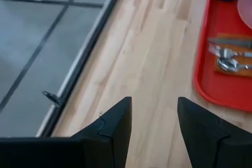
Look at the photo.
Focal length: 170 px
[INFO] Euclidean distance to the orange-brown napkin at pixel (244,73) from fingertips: 38.8 cm.
